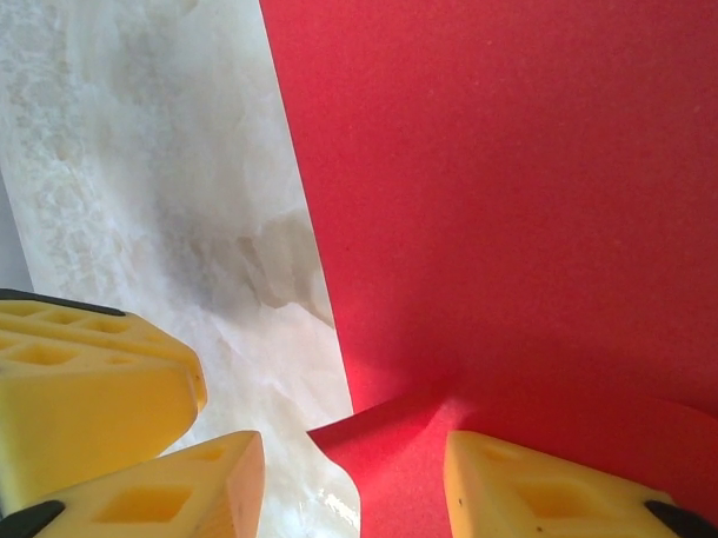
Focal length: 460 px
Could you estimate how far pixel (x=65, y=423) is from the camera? 80mm.
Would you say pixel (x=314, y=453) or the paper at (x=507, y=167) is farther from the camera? Pixel (x=314, y=453).
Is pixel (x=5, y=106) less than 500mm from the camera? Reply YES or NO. YES.
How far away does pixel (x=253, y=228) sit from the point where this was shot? 130mm.
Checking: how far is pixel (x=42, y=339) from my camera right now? 98mm.
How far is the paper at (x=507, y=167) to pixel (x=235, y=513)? 70mm.
